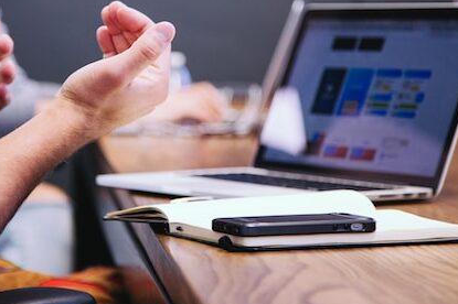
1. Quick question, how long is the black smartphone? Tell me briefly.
It measures roughly 0.12 metres.
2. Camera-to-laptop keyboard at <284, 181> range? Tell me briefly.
The laptop keyboard at <284, 181> sits about 1.47 metres away.
